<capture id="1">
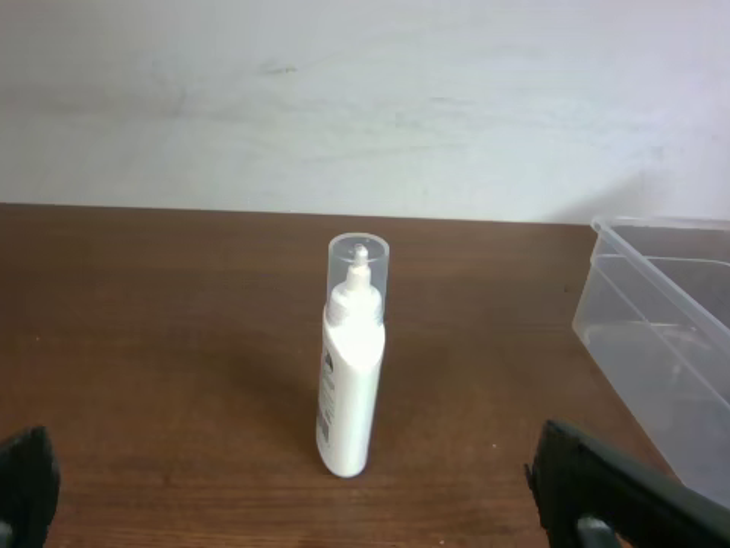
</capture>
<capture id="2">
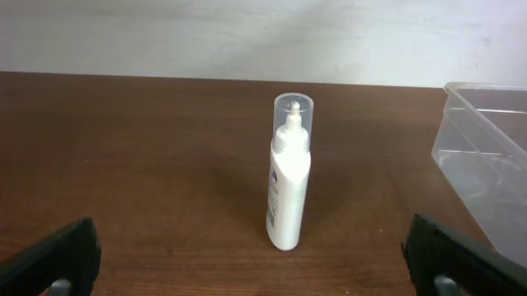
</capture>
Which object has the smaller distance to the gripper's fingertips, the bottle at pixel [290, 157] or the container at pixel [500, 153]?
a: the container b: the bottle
b
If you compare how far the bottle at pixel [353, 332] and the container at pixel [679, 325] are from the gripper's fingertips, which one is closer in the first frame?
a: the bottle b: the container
a
